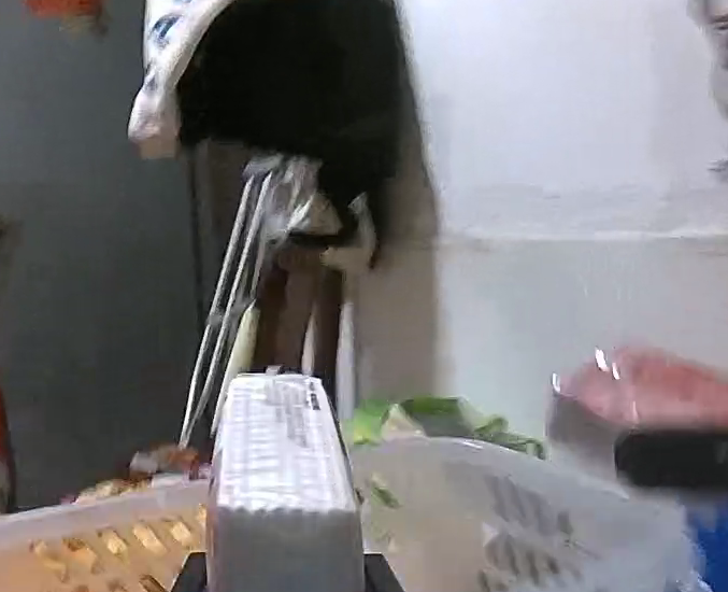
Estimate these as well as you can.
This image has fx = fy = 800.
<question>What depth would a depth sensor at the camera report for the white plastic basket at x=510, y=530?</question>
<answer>1.3ft</answer>
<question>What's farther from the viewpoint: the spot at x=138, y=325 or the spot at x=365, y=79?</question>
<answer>The spot at x=138, y=325</answer>
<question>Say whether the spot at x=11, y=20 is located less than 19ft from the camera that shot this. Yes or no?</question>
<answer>Yes</answer>
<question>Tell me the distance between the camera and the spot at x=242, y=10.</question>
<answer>4.3ft</answer>
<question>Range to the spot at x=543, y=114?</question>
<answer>3.7ft</answer>
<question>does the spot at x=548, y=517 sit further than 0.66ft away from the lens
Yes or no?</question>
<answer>Yes</answer>
